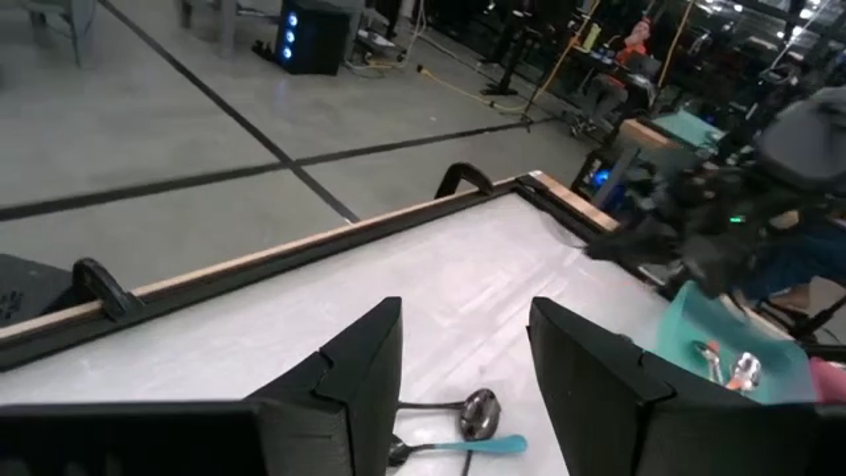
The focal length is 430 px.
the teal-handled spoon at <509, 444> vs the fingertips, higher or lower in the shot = lower
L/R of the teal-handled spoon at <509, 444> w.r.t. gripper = right
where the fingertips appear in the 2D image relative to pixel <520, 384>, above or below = above
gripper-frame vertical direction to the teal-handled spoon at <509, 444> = down
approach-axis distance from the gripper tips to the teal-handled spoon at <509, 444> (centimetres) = 22
